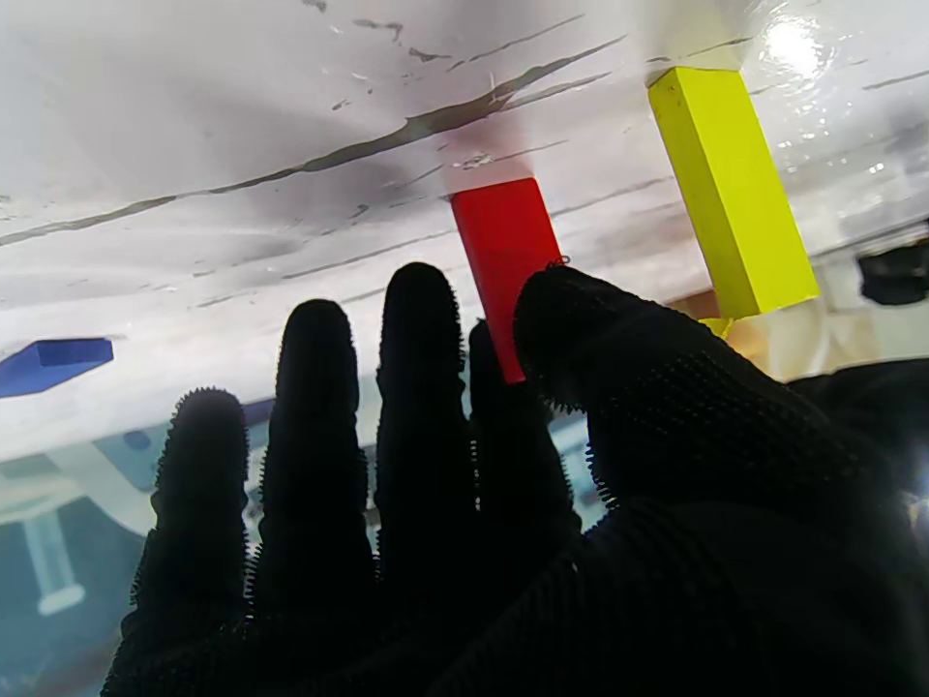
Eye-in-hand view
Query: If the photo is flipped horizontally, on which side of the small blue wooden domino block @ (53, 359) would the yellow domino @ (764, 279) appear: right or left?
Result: Left.
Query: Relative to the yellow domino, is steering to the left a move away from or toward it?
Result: Away from.
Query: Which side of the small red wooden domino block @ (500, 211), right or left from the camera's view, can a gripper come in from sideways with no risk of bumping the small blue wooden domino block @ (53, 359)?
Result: Right.
